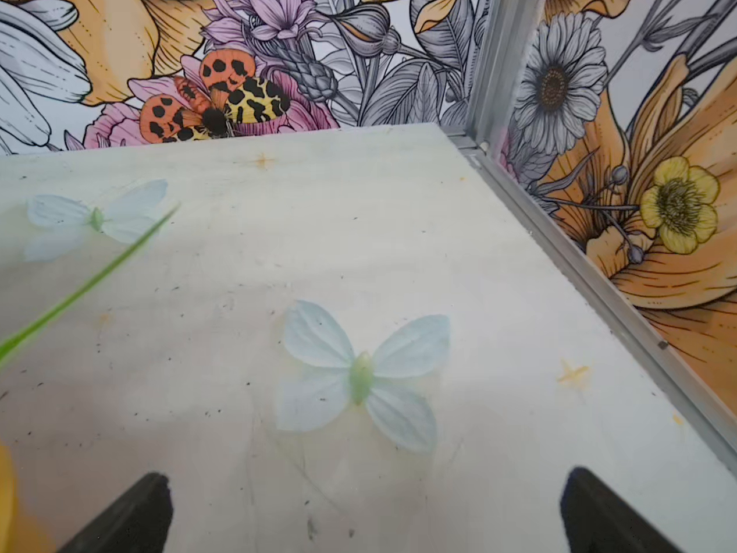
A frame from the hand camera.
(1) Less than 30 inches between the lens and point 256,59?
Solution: yes
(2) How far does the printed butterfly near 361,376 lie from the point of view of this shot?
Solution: 8.8 inches
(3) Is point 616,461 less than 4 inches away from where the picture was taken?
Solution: no
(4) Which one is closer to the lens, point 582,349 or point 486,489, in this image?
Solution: point 486,489
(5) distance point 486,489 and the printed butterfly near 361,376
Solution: 3.2 inches
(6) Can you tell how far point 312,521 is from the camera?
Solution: 6.8 inches
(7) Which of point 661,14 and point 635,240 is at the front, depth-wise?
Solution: point 661,14
